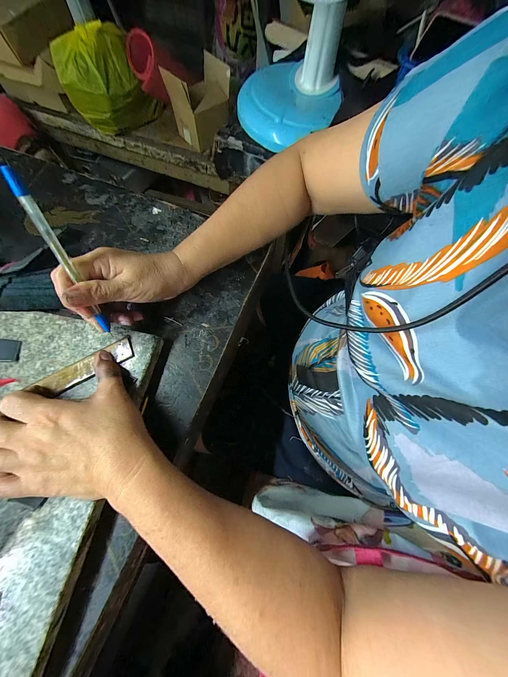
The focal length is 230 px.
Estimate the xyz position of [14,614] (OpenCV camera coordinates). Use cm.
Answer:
(-18.8, 21.7, 18.1)

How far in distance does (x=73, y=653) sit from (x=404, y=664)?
251mm

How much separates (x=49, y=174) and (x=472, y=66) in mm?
517

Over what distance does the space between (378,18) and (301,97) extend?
29.2 centimetres

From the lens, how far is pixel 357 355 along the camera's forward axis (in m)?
0.241

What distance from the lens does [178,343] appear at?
0.277m

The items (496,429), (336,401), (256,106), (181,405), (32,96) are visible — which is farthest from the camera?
(32,96)

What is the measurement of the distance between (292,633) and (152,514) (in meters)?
0.124

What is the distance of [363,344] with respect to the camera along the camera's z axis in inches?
9.60

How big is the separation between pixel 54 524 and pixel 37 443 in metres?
0.078

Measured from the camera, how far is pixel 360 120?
233mm

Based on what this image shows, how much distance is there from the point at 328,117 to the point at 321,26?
0.125 meters

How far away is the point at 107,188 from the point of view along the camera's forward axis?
35.6cm

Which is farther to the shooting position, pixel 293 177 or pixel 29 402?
pixel 293 177

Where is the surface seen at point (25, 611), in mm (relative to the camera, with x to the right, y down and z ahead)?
(-181, 215, 181)

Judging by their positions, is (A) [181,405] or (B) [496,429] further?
(A) [181,405]

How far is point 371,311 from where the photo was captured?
0.227 meters

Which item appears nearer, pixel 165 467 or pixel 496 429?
pixel 496 429

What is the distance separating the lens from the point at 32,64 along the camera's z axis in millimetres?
675

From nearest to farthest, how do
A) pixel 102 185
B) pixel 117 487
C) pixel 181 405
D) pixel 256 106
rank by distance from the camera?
pixel 117 487
pixel 181 405
pixel 102 185
pixel 256 106

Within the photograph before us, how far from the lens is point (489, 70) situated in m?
0.126

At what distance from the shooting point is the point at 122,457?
18.5 centimetres

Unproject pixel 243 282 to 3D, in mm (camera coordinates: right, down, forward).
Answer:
(-14, -75, 304)
